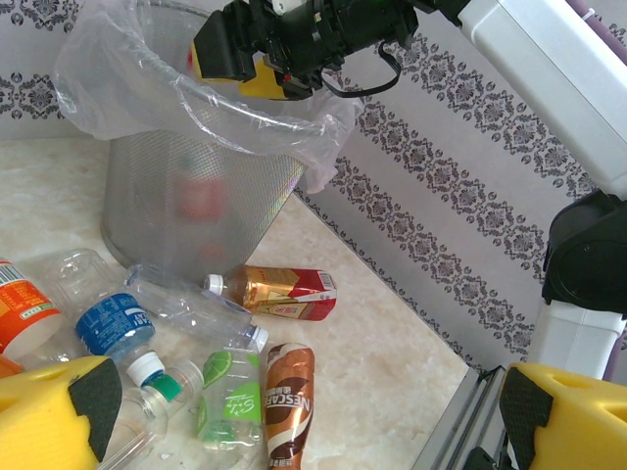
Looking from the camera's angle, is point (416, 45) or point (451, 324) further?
point (451, 324)

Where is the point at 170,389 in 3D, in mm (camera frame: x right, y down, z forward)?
(-129, 144, 364)

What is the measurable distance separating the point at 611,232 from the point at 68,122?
27.84 inches

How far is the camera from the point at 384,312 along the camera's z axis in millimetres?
675

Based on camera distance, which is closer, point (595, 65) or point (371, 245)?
point (595, 65)

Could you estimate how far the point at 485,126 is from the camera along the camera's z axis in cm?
63.9

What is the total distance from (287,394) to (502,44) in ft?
1.218

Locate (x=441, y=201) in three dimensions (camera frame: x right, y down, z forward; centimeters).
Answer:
(24.9, -6.9, 71.4)

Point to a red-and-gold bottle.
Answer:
(285, 292)

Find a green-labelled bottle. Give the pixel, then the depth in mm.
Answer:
(227, 401), 371 mm

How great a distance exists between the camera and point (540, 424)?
8.0 cm

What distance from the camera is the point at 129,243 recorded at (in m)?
0.474

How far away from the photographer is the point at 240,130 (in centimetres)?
34.3

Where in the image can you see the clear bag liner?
(148, 79)

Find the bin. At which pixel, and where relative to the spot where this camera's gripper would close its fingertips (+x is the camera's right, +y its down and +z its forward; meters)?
[197, 196], offset (-0.117, -0.079, 0.314)

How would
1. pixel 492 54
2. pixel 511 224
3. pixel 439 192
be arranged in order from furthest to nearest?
pixel 439 192, pixel 511 224, pixel 492 54

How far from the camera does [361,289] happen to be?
69.2 cm

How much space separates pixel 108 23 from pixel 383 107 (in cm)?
52.4

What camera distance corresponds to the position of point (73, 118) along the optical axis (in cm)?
37.8

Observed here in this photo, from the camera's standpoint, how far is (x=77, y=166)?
23.08 inches

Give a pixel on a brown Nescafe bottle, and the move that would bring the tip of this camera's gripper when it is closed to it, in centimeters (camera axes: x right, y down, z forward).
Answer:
(286,397), offset (-2.2, 13.4, 31.4)

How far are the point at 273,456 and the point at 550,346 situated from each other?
27.7cm
